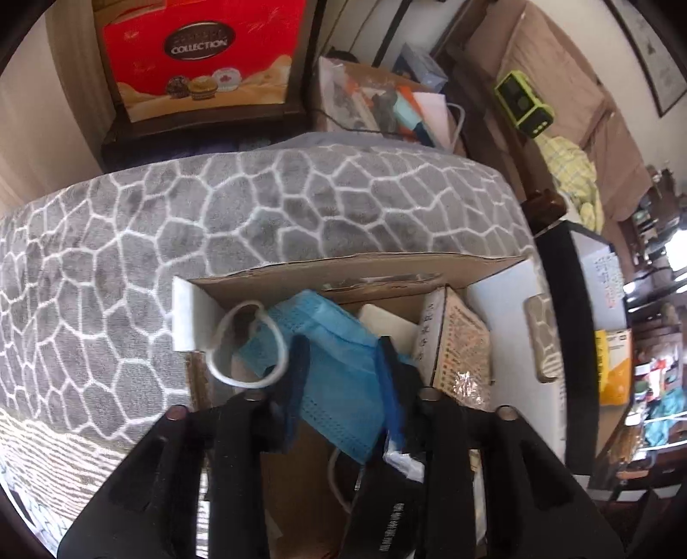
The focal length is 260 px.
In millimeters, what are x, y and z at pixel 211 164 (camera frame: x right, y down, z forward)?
(-90, -78, 157)

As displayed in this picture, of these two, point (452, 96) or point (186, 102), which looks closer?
point (186, 102)

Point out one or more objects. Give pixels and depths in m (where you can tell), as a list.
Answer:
- cardboard box (365, 271): 0.108 m
- printed packet (460, 344): 0.126 m
- blue face mask (339, 387): 0.104 m
- red gift box (202, 52)
- grey patterned blanket (172, 215): 0.141 m

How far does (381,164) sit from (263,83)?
1.174ft

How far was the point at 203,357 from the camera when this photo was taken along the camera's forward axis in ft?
0.269

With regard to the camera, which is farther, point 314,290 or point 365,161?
point 365,161

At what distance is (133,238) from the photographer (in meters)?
0.129

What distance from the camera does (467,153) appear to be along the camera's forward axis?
523 mm

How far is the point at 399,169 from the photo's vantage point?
7.99 inches

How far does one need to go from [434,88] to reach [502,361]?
74.7cm

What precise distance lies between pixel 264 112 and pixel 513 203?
0.443m

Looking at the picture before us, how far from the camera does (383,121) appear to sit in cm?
45.3

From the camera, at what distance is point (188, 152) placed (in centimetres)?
42.6

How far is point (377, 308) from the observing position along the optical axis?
13.9 centimetres

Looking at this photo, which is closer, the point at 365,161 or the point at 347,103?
the point at 365,161

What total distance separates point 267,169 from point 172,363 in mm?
137

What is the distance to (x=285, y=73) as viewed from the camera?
14.33 inches

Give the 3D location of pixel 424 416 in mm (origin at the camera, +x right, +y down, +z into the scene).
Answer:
(26, 44, 73)
